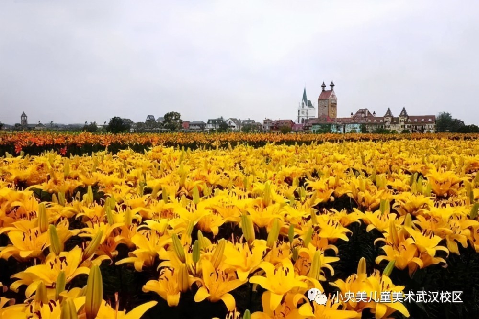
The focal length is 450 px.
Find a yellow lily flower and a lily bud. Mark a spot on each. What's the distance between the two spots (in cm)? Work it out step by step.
Yellow lily flower: at (51, 271), depth ≈ 101.8 cm
Lily bud: at (54, 240), depth ≈ 102.1 cm
Offset across the image ≈ 6.9 cm
Depth offset = 102.1 - 101.8 = 0.3 cm
Distance = √(offset across the image² + depth offset²) = √(6.9² + 0.3²) = 6.9 cm
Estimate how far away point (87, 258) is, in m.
1.021
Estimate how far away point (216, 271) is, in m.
1.018
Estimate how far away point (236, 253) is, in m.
1.020
